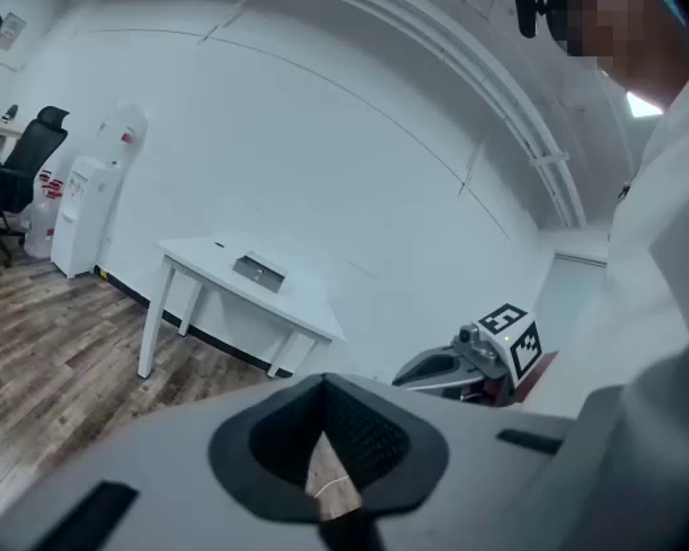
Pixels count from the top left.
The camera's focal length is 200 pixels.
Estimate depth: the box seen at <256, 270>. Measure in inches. About 31.6 in from the camera.
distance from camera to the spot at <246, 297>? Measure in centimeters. I'd estimate 66.1 cm.
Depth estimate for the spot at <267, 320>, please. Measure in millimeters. 1275 mm from the camera.
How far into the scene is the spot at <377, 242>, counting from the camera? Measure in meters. It's 1.342 m away.
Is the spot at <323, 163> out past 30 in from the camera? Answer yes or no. Yes.
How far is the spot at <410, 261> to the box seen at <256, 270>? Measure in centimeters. roughly 106.9 cm
